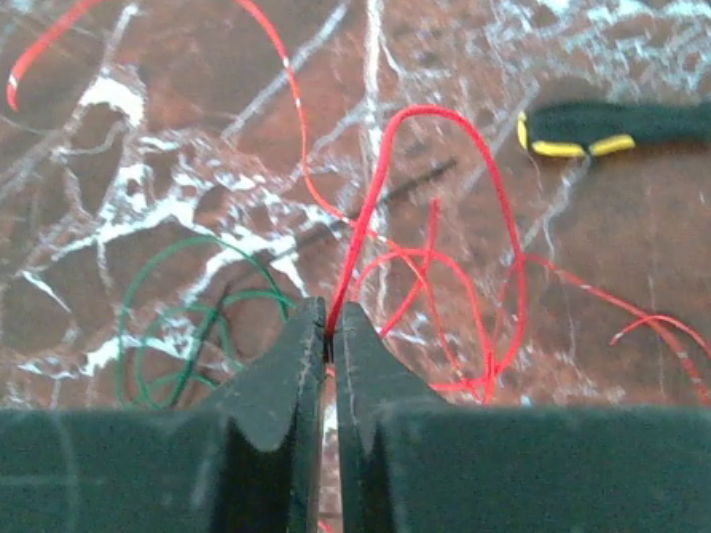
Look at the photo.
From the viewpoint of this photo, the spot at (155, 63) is 42.2 centimetres away.
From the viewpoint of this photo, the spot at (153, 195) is 39.4 centimetres away.
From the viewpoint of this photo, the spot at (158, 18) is 43.1 centimetres away.
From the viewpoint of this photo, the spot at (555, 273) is 29.0 centimetres away.
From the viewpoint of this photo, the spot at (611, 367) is 27.3 centimetres away.
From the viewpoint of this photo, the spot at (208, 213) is 37.4 centimetres away.
